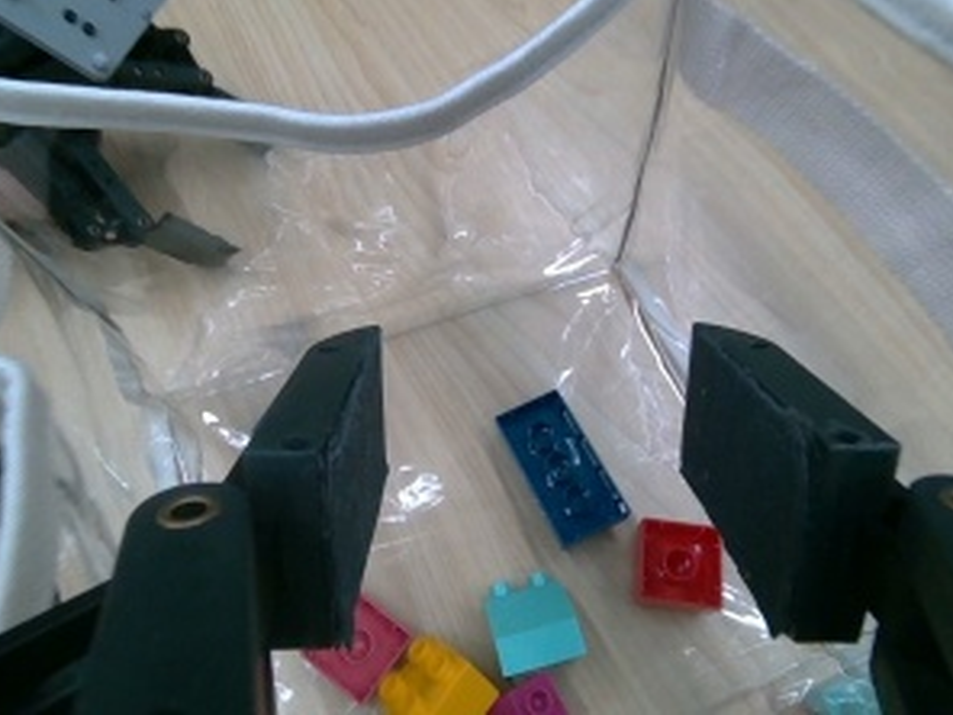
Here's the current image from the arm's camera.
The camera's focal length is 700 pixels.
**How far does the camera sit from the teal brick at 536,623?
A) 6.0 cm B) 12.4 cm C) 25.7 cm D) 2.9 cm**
C

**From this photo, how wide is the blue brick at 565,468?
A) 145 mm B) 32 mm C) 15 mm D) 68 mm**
B

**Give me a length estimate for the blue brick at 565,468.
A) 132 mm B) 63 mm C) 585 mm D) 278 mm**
B

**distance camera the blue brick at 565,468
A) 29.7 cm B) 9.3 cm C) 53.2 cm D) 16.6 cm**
A

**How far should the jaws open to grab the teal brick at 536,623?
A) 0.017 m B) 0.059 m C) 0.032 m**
C

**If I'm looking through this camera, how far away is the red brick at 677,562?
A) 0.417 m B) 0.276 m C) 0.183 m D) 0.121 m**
B

